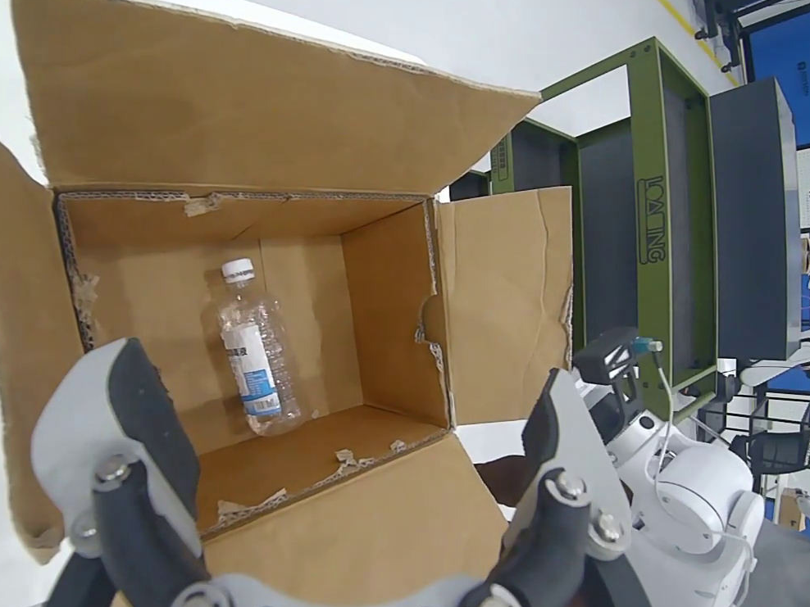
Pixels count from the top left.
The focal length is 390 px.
For a two-finger grasp, how wide is the bottle in cm? Return JSON.
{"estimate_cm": 6.0}
What's the overall length of the bottle in cm? Return JSON.
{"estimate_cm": 18.2}
Depth comparison between the cardboard box located at (193, 140) and the white cap: which is farther? Return JSON.
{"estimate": "white cap"}
The white cap located at (241, 269) and the cardboard box located at (193, 140): distance in cm? Return JSON.
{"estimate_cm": 17.9}
From the camera, how far is the bottle in cm? Return JSON.
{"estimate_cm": 38.0}
